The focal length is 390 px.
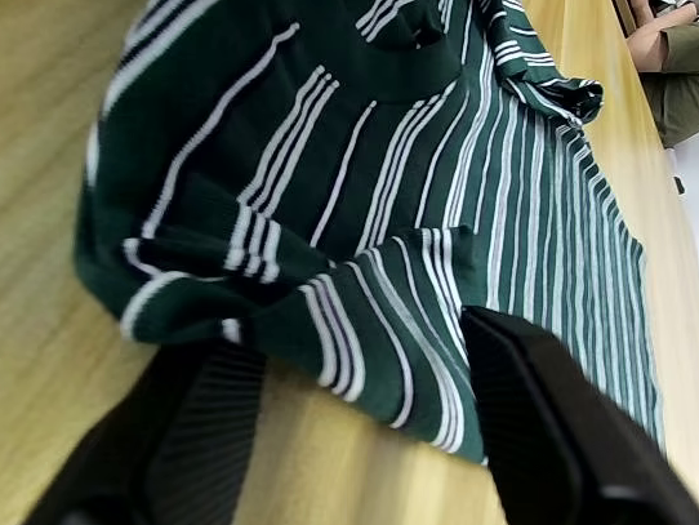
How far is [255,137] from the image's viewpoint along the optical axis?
0.347 ft

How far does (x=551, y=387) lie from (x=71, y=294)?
0.09m

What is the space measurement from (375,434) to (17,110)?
0.372 ft

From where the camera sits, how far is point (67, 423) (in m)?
0.07

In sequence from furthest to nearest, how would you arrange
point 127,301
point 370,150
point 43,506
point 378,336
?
point 370,150, point 378,336, point 127,301, point 43,506

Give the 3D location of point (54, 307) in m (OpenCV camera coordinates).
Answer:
(-0.053, 0.008, 0.073)

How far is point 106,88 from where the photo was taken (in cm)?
8.8

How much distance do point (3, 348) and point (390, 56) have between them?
0.15 m

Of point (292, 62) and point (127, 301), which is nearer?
point (127, 301)

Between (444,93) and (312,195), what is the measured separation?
10.5cm

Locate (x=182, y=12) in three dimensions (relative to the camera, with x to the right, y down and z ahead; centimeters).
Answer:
(-3.8, -5.7, 9.4)

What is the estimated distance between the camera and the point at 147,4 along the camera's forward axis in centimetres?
9.8

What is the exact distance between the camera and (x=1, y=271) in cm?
7.0

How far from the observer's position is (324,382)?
0.10 metres

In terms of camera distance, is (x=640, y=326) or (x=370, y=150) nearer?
(x=370, y=150)

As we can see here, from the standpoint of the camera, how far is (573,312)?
0.23m

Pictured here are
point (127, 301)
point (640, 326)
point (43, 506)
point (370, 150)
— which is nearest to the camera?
point (43, 506)

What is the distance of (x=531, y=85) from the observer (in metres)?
0.27

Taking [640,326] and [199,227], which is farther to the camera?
[640,326]

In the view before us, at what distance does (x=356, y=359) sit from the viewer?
107mm

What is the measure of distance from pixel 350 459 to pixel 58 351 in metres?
0.08

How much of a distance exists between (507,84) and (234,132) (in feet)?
0.69

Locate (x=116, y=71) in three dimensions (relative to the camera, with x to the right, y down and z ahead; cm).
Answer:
(-5.0, -4.1, 9.0)
